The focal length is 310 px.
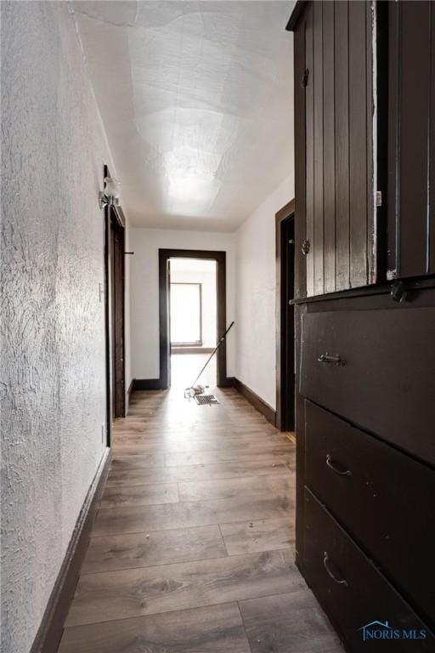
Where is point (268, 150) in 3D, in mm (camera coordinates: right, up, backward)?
(369, 1288, -2236)

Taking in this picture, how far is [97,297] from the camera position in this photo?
6.03 ft

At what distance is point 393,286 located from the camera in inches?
26.9

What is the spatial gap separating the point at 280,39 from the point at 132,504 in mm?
2362

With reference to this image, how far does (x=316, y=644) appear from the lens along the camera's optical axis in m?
0.94

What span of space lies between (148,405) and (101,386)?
5.51ft

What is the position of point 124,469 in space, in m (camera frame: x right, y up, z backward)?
(-0.61, -0.94, -2.01)

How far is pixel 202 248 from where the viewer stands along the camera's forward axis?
4.36 m

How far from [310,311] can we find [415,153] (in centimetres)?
56

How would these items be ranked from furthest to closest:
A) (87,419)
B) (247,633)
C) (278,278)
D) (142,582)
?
(278,278)
(87,419)
(142,582)
(247,633)

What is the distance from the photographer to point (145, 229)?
419 cm

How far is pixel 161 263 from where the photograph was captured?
13.8ft

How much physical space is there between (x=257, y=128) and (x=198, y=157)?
21.2 inches

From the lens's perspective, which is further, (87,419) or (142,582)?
(87,419)

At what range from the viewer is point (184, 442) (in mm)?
2469

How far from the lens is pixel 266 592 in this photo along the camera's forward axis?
1.11m

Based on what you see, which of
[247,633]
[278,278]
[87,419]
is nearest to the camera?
[247,633]

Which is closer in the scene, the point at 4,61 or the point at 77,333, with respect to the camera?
the point at 4,61

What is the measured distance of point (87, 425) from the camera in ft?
5.06

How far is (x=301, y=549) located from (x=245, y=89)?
7.18 ft

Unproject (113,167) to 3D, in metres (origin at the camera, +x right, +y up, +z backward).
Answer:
(-0.83, 1.26, -2.43)

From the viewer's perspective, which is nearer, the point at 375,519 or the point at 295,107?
the point at 375,519

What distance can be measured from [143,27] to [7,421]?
5.23 feet
